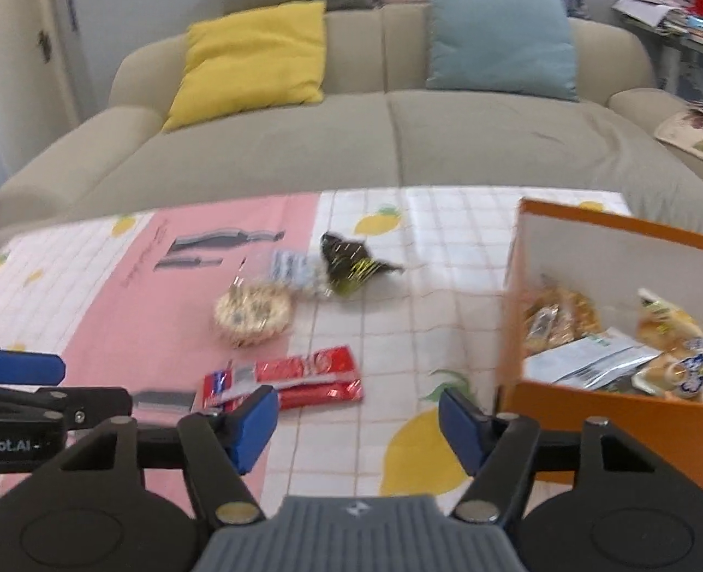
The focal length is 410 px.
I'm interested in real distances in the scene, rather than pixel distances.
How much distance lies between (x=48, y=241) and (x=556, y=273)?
83.6 cm

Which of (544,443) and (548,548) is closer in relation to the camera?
(548,548)

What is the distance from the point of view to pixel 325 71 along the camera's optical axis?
1110 millimetres

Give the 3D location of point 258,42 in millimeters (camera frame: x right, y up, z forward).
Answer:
(-259, 672, 968)

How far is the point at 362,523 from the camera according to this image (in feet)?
0.174

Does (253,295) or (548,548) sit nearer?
(548,548)

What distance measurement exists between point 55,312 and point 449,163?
2.190ft

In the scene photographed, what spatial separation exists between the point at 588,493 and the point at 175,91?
4.704 ft

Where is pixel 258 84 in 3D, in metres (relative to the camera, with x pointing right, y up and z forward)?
(-0.239, 0.518, 0.943)

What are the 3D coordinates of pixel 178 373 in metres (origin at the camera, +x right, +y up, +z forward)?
(-0.168, -0.084, 0.365)

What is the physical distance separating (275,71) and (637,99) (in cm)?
109.3

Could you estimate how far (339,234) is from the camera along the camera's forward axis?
0.527 meters

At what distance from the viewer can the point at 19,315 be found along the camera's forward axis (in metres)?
0.461

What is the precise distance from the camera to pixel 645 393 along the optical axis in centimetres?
26.0

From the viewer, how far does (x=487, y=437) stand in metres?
0.091

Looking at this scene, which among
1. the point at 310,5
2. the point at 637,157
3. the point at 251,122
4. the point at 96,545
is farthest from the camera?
the point at 310,5

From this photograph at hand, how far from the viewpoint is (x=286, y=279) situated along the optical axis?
40.7 centimetres

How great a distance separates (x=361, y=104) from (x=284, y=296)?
0.729 meters

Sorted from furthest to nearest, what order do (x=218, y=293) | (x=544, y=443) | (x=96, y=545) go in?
(x=218, y=293)
(x=544, y=443)
(x=96, y=545)

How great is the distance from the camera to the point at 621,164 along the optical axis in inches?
25.34

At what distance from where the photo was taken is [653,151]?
706 millimetres

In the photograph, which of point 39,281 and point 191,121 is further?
point 191,121

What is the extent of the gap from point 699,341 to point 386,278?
32.9cm
